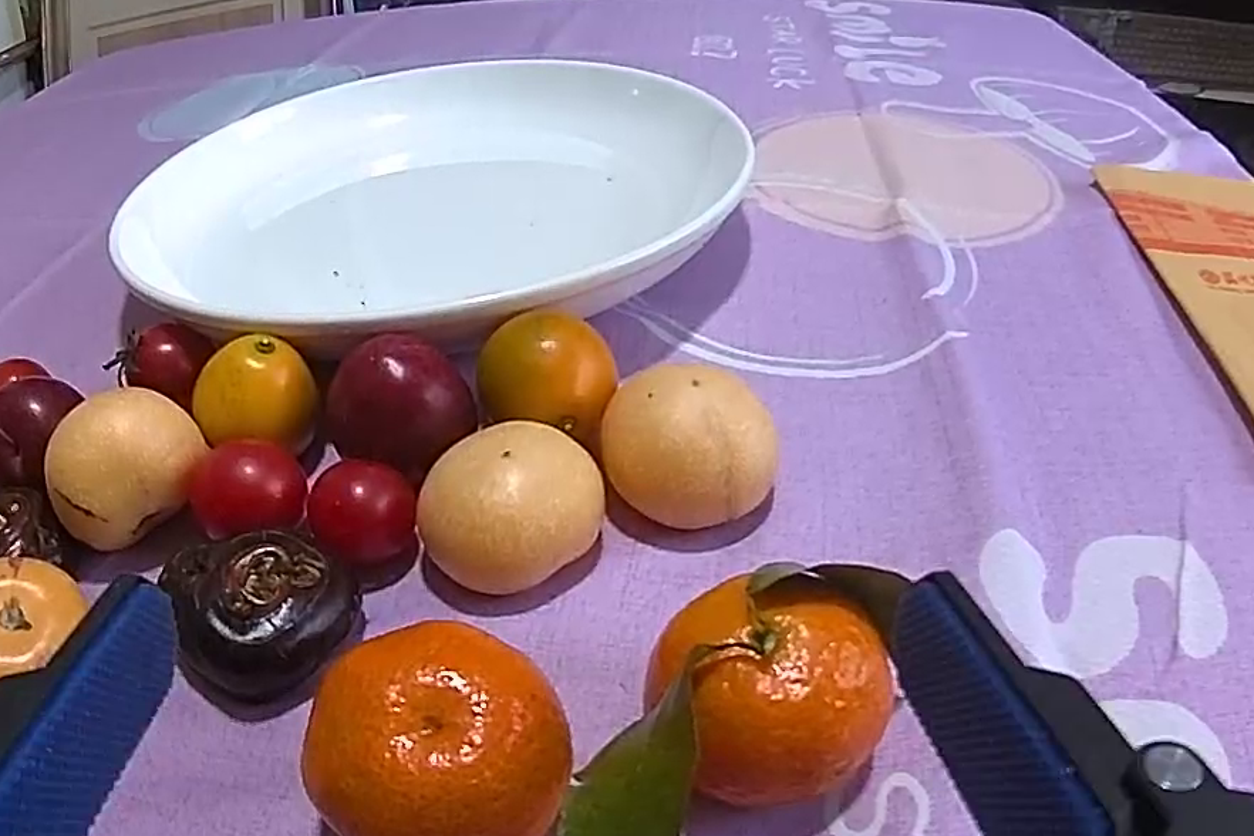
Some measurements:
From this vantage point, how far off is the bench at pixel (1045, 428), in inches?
Somewhere near 8.9in.
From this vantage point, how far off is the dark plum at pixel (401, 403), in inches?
Somewhere near 8.7in.
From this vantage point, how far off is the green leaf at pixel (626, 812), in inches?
Somewhere near 4.6in.
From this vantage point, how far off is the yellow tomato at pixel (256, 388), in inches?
Somewhere near 9.0in.
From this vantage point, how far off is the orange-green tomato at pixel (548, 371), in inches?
Somewhere near 8.8in.
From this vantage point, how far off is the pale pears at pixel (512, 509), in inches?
Somewhere near 7.5in.
